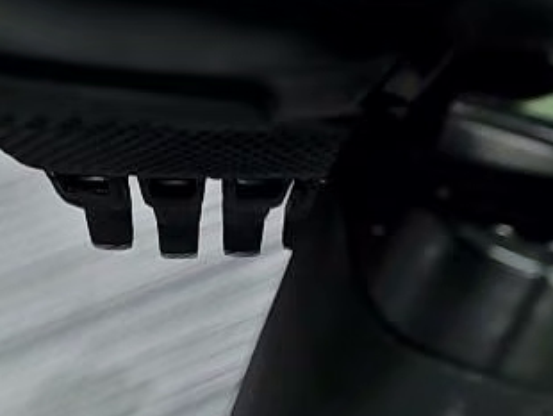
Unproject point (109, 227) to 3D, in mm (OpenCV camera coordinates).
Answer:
(-44, 5, 141)

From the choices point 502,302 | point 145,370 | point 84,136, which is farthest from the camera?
point 145,370

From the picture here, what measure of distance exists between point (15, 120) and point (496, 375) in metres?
0.06

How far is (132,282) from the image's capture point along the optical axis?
0.63 meters

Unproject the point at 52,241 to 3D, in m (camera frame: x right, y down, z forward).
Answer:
(-0.270, 0.040, 0.640)

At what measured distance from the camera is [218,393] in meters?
0.59

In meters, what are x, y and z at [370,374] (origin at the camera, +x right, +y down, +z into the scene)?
(0.009, 0.016, 0.052)

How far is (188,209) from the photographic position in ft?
0.44

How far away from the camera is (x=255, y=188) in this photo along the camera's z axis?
0.12 m

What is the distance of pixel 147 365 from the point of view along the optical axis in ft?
1.94

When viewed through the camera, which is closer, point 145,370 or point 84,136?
point 84,136

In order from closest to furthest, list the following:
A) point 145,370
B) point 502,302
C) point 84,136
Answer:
point 502,302 → point 84,136 → point 145,370

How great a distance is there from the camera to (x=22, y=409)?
1.817ft

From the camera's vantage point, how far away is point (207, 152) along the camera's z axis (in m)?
0.08

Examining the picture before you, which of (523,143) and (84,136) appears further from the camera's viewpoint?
(84,136)

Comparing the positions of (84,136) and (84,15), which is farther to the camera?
(84,136)

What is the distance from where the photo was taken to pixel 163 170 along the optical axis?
0.09 m

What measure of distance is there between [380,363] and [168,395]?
0.58m

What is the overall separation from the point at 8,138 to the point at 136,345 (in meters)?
0.57

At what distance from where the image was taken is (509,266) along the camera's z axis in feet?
0.15

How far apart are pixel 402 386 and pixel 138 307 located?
1.977ft

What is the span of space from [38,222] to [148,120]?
64.4 centimetres

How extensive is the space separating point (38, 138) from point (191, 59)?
31 mm
